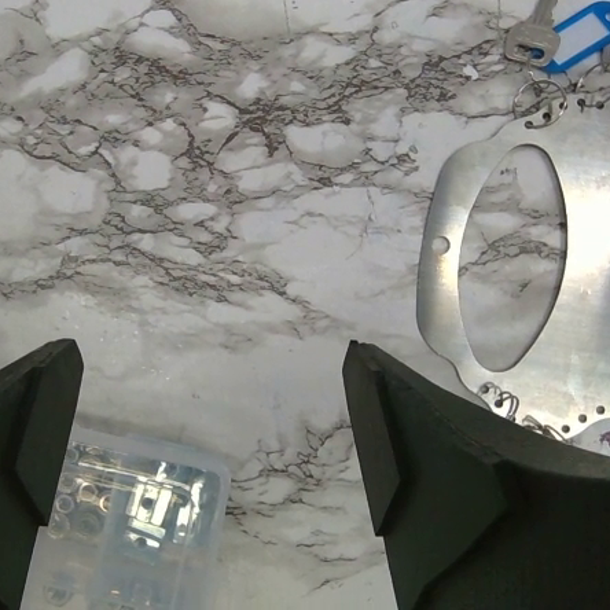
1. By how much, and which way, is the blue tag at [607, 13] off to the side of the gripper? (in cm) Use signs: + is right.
19.6
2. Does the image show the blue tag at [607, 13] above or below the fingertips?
above
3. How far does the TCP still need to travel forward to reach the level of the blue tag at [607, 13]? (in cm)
19.9
